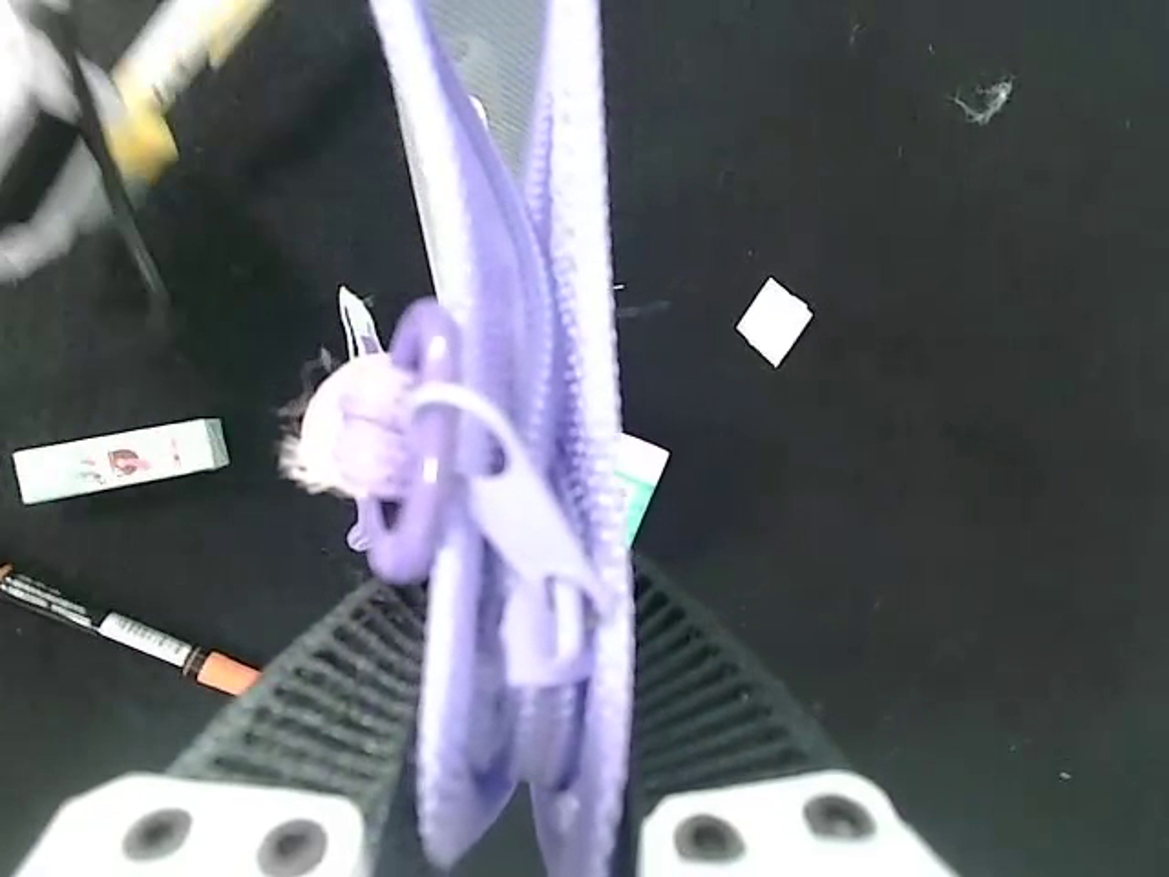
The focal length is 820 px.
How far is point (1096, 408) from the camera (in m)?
0.320
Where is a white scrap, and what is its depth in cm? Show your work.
Location: (771, 320)
Opposite edges: (754, 348), (792, 294)
Size in the image = √((792 − 754)² + (348 − 294)²) = 66 px
True size ≈ 2.4 cm
Distance = focal length × true size ÷ size in the image = 820 × 2.4 ÷ 66 = 29.8 cm
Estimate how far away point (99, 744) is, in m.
0.284
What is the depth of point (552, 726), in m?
0.102
